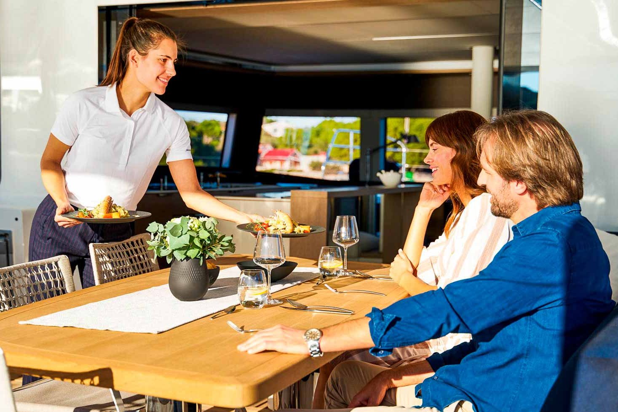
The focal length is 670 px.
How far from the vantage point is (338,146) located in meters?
9.40

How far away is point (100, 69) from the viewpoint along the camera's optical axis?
466 centimetres

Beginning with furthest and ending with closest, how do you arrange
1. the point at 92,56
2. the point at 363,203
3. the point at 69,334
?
the point at 363,203, the point at 92,56, the point at 69,334

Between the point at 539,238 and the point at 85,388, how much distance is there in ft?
4.67

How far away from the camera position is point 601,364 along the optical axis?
3.84 ft

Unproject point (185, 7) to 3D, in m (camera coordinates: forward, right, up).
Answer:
(4.48, -0.83, 1.34)

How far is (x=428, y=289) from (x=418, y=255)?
0.42 meters

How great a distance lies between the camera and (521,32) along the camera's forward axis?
354 centimetres

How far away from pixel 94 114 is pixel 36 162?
2.11 m

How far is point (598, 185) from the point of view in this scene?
11.0ft

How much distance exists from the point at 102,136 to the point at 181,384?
189cm

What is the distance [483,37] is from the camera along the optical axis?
680 centimetres

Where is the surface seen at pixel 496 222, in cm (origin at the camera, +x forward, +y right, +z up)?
(215, 61, -5)

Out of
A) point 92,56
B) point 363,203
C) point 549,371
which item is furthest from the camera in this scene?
point 363,203

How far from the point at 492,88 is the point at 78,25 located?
475cm

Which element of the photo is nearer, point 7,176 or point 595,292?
point 595,292

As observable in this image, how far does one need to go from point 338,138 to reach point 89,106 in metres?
6.60

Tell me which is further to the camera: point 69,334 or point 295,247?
point 295,247

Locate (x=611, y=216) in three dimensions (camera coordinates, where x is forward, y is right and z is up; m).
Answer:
(3.35, 1.52, -0.05)

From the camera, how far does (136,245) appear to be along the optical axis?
2.92 meters

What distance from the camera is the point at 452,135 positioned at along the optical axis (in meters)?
2.46

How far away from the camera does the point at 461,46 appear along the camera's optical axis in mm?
7523

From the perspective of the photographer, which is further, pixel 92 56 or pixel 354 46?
pixel 354 46
